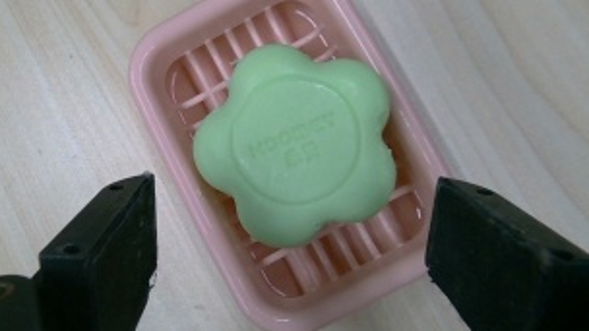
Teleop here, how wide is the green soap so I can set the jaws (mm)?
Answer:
roughly 58 millimetres
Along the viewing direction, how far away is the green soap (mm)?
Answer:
Somewhere near 125 millimetres.
